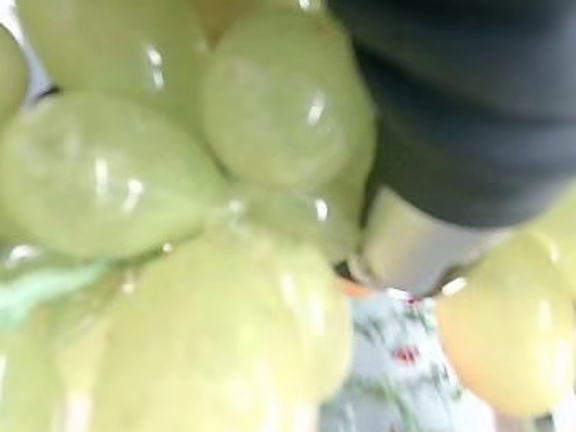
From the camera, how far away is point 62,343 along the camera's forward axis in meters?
0.083

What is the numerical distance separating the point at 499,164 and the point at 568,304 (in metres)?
0.062

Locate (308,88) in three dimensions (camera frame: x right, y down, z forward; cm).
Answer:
(0.3, -1.9, 7.8)

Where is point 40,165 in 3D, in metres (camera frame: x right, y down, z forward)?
(-0.039, -0.008, 0.074)

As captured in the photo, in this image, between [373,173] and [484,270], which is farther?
[484,270]

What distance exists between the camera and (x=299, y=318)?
0.089 m

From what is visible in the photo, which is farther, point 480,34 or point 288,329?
point 288,329

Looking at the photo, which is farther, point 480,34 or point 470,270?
point 470,270

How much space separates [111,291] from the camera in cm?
8.4

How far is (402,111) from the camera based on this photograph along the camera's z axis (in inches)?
2.67

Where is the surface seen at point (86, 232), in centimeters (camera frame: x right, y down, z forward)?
(-3.3, 0.3, 7.8)

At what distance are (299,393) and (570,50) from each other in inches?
2.28

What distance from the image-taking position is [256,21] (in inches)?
3.17

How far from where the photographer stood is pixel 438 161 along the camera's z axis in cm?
7.0

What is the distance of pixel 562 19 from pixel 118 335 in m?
0.072

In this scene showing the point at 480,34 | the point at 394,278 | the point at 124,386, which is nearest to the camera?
the point at 480,34

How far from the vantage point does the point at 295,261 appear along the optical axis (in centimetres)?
9.3

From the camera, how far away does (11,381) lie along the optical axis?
7.4 centimetres

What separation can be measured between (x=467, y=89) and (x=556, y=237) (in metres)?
0.060

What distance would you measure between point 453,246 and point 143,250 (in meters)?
0.052

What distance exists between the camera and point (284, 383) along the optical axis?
7.8cm

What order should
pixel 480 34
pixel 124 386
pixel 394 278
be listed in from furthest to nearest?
pixel 394 278 → pixel 124 386 → pixel 480 34

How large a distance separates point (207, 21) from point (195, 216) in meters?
0.034
